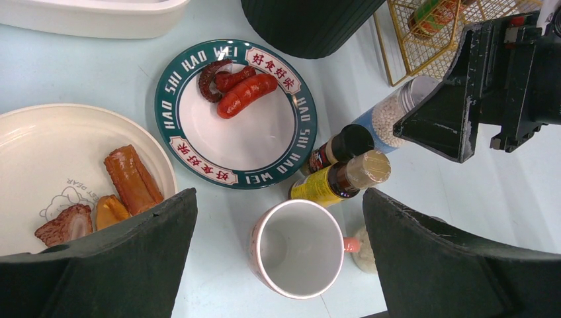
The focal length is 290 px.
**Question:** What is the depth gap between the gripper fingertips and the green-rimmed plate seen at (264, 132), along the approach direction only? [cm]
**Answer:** 18.2cm

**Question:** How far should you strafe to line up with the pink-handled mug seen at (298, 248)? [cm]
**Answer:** right: 1.8cm

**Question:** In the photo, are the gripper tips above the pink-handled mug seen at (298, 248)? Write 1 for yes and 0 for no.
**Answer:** 1

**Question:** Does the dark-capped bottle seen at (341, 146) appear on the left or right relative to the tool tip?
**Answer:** right

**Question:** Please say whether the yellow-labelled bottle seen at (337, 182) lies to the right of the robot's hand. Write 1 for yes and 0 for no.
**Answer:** 1

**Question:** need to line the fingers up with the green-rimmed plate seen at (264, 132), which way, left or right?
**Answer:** left

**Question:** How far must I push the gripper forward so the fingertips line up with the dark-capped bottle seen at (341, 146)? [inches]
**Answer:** 4.5in

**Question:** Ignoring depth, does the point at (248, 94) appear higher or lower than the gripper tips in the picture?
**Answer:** higher

